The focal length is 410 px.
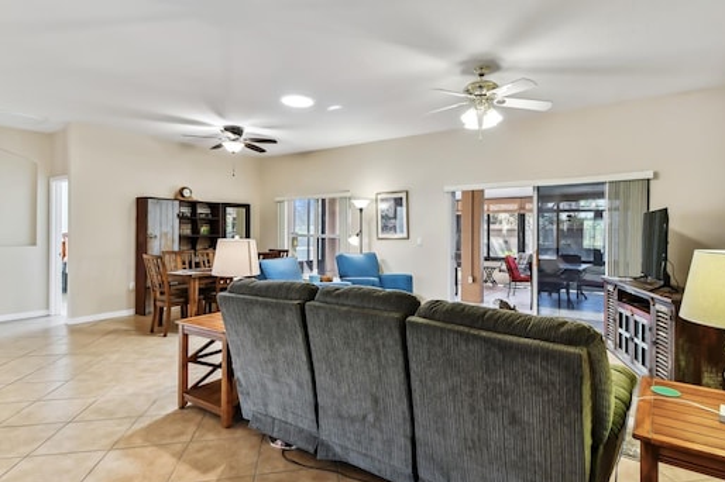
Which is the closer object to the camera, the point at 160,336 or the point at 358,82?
the point at 358,82

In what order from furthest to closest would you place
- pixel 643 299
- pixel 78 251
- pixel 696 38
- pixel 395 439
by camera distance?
pixel 78 251
pixel 643 299
pixel 696 38
pixel 395 439

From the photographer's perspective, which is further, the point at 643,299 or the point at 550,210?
the point at 550,210

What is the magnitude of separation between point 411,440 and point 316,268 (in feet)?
18.5

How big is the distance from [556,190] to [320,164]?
3790 millimetres

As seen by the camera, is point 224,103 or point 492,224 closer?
point 224,103

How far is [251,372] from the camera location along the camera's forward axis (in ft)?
7.82

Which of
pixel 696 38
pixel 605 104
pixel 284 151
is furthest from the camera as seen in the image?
pixel 284 151

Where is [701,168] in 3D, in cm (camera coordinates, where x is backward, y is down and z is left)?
(-375, -70, -329)

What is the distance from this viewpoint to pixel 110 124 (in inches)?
217

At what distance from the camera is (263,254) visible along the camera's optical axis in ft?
22.6

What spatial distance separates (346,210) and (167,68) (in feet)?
11.6

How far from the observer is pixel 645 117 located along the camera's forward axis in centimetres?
403

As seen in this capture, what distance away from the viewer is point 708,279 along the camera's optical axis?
4.49 ft

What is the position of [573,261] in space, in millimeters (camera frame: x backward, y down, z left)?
(-5081, 261, -2717)

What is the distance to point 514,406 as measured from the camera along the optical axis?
1428 millimetres

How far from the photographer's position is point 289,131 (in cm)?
558

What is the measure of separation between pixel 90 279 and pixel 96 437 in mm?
3801

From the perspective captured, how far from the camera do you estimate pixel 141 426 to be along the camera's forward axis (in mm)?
2673

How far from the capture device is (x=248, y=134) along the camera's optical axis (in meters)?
5.76

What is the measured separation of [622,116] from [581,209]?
113cm

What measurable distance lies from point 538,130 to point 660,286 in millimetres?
2241

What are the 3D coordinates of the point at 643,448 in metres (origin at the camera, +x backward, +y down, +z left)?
(-1.29, 0.68, -0.92)
